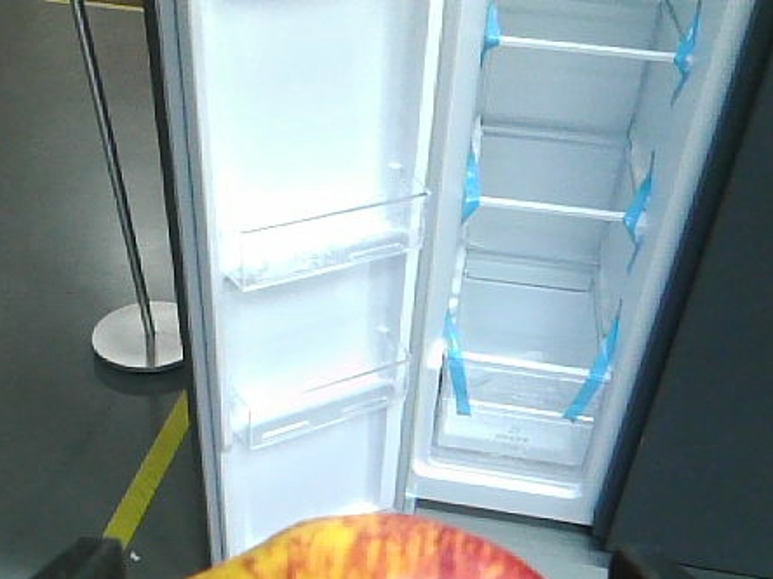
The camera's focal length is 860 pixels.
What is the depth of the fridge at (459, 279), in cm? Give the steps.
Actual span: about 73.7 cm
Edges: (176, 279), (693, 279)
Span in pixels = 693 - 176 = 517 px
Distance = focal length * actual span / span in pixels = 860 * 73.7 / 517 = 122.6 cm
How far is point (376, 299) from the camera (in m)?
1.27
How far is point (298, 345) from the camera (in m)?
1.25
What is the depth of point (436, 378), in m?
1.52
